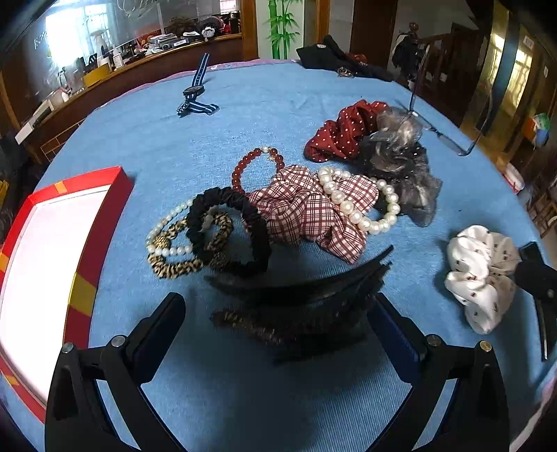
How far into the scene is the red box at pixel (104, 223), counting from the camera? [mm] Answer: 144
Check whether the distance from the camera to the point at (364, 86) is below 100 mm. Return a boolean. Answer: false
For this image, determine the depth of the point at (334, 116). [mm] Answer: 257
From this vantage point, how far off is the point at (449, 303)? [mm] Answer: 118
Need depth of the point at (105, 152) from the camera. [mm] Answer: 237
